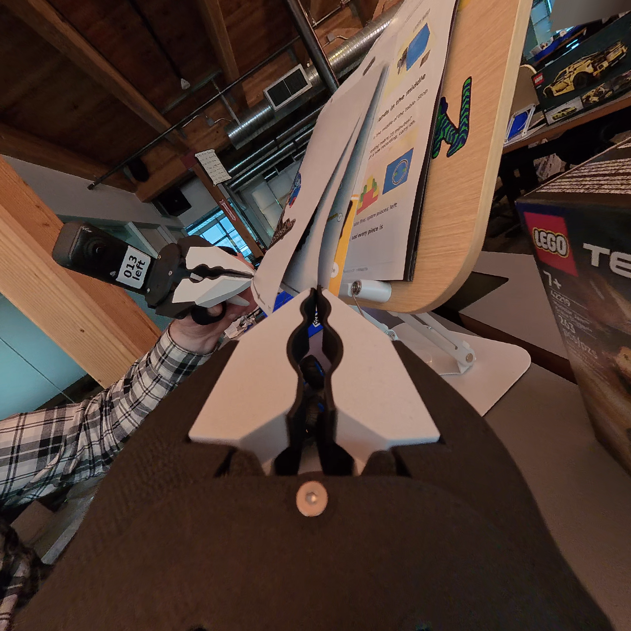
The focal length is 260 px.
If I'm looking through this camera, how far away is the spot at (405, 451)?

6.2cm

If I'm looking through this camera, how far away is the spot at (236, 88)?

397.4cm

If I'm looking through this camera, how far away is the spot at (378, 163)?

22.7cm

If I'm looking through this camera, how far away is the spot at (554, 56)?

128.5cm

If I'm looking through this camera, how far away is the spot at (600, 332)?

12.3cm

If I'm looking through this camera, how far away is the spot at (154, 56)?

308.0cm

